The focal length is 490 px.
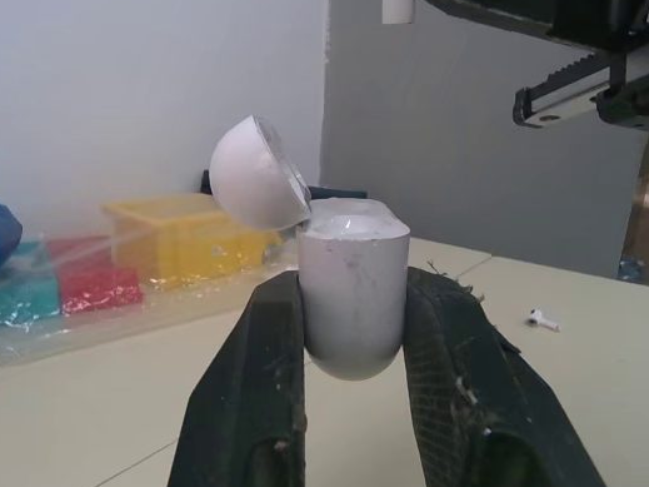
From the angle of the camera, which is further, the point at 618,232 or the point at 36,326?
the point at 618,232

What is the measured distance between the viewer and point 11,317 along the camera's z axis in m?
0.40

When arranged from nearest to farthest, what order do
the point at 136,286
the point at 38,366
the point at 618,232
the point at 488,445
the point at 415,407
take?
the point at 488,445, the point at 415,407, the point at 38,366, the point at 136,286, the point at 618,232

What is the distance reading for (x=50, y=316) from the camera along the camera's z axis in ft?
1.37

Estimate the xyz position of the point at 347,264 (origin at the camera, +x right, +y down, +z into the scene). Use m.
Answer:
(0.004, 0.004, 0.082)

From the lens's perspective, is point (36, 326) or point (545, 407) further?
point (36, 326)

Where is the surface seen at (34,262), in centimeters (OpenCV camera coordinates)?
(-28.6, 1.8, 46.6)

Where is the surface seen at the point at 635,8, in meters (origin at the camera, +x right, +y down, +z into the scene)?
(0.075, -0.057, 0.117)

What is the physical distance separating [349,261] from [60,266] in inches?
18.29

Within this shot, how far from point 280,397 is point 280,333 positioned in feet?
0.04

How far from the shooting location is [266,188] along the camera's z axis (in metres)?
0.08

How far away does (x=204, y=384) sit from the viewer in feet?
0.22

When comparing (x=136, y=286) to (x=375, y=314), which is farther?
(x=136, y=286)

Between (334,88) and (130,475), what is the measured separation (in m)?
0.84

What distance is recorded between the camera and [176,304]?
472 mm

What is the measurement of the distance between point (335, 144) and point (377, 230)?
2.997 feet

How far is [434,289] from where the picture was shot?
3.30 inches

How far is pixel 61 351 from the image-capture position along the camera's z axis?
14.80 inches

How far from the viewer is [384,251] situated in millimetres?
83

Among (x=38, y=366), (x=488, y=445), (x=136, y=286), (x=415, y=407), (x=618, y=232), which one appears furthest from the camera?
(x=618, y=232)

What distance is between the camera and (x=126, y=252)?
50.1cm

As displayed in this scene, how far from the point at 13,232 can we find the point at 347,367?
468mm

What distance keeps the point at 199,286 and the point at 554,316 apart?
1.195 feet
